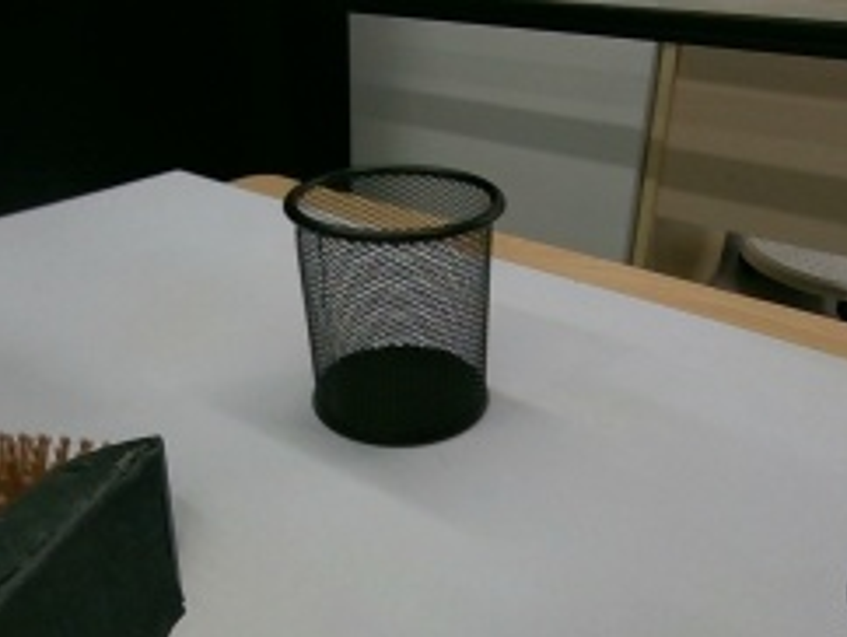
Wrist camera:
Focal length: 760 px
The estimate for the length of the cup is one hundred twenty-five millimetres.
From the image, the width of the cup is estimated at seventy-five millimetres.
